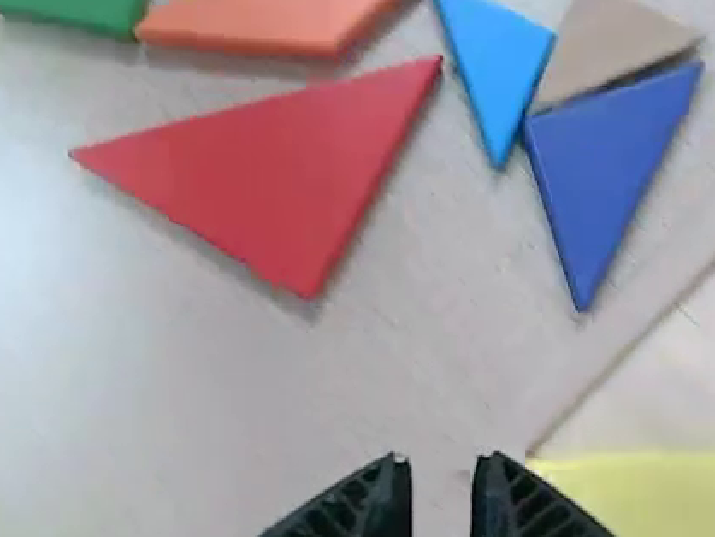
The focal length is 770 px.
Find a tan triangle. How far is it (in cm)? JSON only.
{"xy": [616, 38], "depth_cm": 19.6}
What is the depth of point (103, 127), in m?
0.20
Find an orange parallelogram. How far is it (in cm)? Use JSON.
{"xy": [265, 12], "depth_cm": 19.2}
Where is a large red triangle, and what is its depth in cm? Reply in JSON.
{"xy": [274, 166], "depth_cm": 19.8}
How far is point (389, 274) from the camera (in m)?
0.20
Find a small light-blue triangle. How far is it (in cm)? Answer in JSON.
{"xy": [493, 55], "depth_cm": 19.5}
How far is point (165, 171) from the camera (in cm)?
19.9
